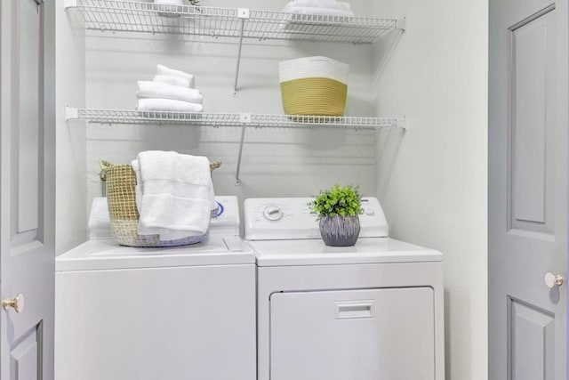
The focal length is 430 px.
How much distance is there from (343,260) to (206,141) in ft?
3.40

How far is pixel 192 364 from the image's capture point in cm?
139

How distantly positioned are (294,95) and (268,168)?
1.50 ft

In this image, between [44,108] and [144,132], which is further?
[144,132]

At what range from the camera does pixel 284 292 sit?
1.44 meters

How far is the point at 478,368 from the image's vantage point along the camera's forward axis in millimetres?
1448

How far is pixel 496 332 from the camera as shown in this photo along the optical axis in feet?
4.29

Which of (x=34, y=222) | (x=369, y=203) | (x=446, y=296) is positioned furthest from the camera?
(x=369, y=203)

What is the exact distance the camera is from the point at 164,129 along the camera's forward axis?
6.98 feet

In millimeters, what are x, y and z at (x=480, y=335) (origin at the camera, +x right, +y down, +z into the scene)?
(655, 487, 1437)

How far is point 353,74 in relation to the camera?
7.67 ft

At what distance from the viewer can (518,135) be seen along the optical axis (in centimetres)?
121

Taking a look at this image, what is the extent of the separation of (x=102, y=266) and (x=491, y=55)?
54.0 inches

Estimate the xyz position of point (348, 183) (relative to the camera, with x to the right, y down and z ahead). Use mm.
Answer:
(344, -34, 2324)

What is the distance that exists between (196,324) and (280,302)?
0.92 ft

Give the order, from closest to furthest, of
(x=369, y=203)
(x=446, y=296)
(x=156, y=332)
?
1. (x=156, y=332)
2. (x=446, y=296)
3. (x=369, y=203)

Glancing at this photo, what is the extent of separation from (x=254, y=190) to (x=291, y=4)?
2.97ft

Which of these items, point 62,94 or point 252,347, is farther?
point 62,94

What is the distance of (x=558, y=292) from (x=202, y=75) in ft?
5.79

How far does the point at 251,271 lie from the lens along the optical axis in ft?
4.71

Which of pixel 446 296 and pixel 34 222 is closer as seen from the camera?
pixel 34 222

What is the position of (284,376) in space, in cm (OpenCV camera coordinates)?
(0, 62, 143)

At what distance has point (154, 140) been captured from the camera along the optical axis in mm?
2119
